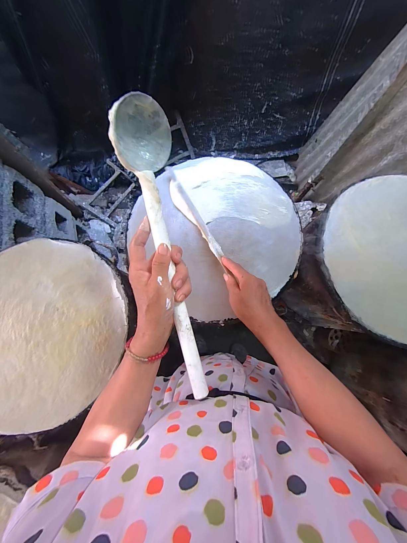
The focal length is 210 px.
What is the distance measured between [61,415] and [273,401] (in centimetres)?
39.4

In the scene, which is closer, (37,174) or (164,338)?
(164,338)

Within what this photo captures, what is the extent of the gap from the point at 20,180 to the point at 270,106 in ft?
4.108

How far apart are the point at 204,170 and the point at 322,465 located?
531 mm

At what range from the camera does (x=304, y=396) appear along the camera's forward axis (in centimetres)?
26.9

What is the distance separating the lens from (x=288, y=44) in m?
0.861

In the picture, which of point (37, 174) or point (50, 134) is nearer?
point (37, 174)

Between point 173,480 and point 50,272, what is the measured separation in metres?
0.451

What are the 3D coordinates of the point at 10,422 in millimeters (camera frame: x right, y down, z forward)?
(-368, 289, 399)

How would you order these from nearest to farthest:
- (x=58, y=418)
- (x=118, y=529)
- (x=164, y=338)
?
1. (x=118, y=529)
2. (x=164, y=338)
3. (x=58, y=418)

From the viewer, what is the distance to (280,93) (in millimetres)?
1060

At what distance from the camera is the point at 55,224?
0.999m

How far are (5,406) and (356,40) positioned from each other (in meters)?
1.634

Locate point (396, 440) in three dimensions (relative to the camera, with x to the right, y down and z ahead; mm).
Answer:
(551, 482, 597)

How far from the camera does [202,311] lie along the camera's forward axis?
437mm

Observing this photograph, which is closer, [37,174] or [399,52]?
[399,52]

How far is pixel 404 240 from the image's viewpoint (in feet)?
1.463

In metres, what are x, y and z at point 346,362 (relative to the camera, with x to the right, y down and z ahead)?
(0.545, 0.347, 0.795)

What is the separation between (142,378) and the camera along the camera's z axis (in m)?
0.272

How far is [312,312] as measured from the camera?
2.050ft

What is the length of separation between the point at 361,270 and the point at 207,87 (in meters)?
1.163

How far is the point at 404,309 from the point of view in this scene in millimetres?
431

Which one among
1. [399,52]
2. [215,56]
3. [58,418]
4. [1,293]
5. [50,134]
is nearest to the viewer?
[58,418]
